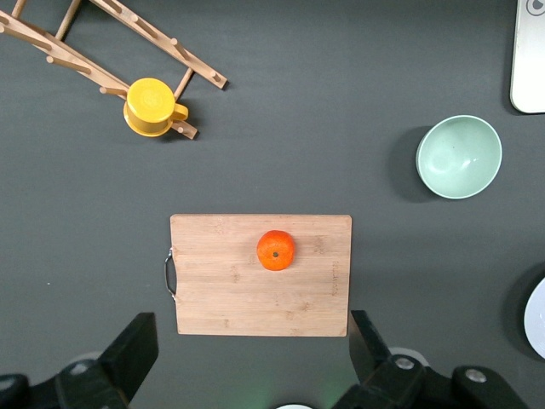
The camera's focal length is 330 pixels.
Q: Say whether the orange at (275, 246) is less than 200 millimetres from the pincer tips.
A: no
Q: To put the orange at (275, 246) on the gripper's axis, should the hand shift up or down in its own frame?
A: down
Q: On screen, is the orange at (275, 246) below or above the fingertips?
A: above
